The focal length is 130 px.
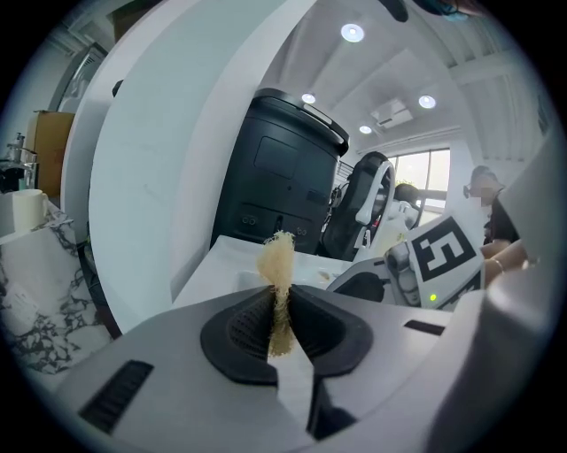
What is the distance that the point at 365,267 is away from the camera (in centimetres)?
16.4

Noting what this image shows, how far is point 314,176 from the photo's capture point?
1.745ft

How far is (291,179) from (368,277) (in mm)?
425

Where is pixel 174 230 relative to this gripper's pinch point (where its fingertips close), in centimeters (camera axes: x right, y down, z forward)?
(-16.0, -4.3, 4.8)

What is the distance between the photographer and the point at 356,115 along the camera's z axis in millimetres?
4180

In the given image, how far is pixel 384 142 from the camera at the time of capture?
4401mm

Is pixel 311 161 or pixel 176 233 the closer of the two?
pixel 176 233

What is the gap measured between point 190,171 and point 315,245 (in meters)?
0.610

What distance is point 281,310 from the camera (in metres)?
0.098

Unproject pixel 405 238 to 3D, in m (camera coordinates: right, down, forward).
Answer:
(0.442, 0.056, 0.376)

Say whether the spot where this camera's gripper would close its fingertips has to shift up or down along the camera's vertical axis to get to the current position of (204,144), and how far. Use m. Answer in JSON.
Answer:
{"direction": "up", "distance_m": 0.174}

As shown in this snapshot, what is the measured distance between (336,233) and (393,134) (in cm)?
636.7

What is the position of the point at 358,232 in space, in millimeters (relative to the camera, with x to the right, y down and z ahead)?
(501, 62, 804)

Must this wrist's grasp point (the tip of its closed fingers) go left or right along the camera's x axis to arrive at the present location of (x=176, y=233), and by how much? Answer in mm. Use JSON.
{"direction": "left", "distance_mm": 164}

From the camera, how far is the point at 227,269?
0.256 meters

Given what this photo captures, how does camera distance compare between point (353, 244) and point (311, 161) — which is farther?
point (353, 244)

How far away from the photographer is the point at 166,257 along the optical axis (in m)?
0.156

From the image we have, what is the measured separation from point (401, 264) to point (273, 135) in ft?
1.675

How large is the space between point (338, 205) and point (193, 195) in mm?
790

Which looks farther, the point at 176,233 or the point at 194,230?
the point at 194,230

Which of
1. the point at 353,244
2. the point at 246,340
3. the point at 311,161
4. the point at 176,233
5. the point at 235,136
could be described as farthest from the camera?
the point at 353,244

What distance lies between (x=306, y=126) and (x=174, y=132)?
1.603 ft

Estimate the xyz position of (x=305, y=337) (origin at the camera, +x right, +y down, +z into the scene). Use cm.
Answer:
(1.7, 8.3, 7.8)

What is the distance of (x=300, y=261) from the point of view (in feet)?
1.286

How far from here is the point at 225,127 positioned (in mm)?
228

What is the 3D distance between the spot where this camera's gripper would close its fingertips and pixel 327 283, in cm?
28.8

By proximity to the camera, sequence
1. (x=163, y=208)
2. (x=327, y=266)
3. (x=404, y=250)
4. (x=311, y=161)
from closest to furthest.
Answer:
(x=404, y=250)
(x=163, y=208)
(x=327, y=266)
(x=311, y=161)
